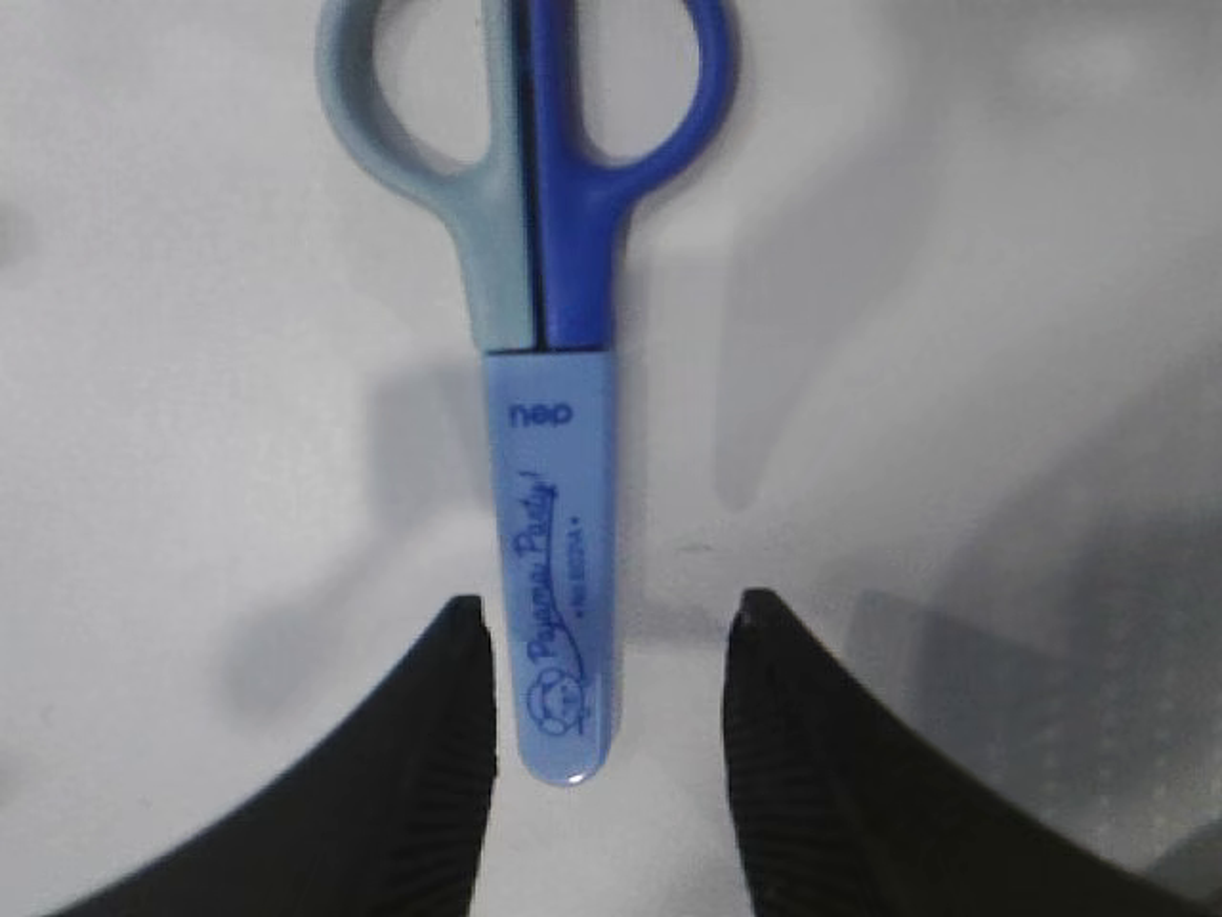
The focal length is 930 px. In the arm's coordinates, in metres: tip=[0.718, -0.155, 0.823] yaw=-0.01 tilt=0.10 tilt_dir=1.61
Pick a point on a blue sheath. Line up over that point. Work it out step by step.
Blue sheath: pixel (548, 400)
Where the gripper would land: (604, 560)
Offset right in the picture ≈ -0.008 m
Offset up in the picture ≈ 0.024 m
Picture right, in the arm's axes = (cos(yaw), sin(yaw)) = (cos(-0.01), sin(-0.01)) = (1.000, -0.010)
Picture up, in the arm's axes = (-sin(yaw), cos(yaw)) = (0.010, 1.000)
Move = offset right * picture right + offset up * picture up = -0.008 * (1.000, -0.010) + 0.024 * (0.010, 1.000) = (-0.008, 0.024) m
Goal = tip + move = (0.718, -0.155) + (-0.008, 0.024) = (0.710, -0.131) m
Length of the move = sqrt((-0.008)^2 + 0.024^2) = 0.025 m
Already lined up (within 0.02 m)? 0.025 >= 0.02, so no
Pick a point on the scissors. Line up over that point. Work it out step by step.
Scissors: pixel (531, 214)
Where the gripper would land: (604, 560)
Offset right in the picture ≈ -0.010 m
Offset up in the picture ≈ 0.049 m
Picture right, in the arm's axes = (cos(yaw), sin(yaw)) = (cos(-0.01), sin(-0.01)) = (1.000, -0.010)
Picture up, in the arm's axes = (-sin(yaw), cos(yaw)) = (0.010, 1.000)
Move = offset right * picture right + offset up * picture up = -0.010 * (1.000, -0.010) + 0.049 * (0.010, 1.000) = (-0.010, 0.049) m
Goal = tip + move = (0.718, -0.155) + (-0.010, 0.049) = (0.708, -0.106) m
Length of the move = sqrt((-0.010)^2 + 0.049^2) = 0.050 m
Already lined up (within 0.02 m)? 0.050 >= 0.02, so no
